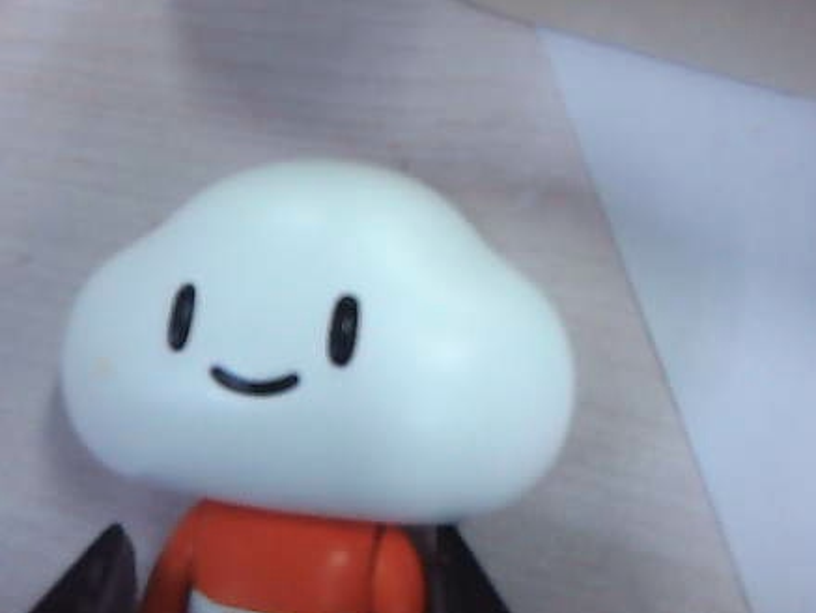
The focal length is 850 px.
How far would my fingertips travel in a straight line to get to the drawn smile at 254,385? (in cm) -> 2.2 centimeters.
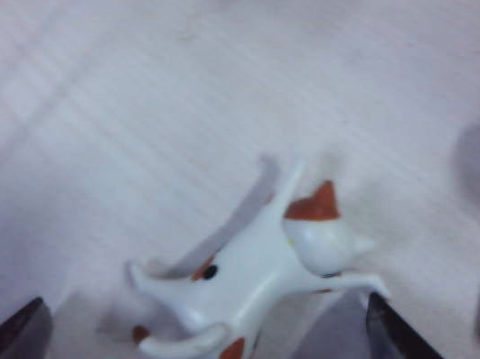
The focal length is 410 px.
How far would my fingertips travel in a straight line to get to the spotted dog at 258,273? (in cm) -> 1.3 centimeters.
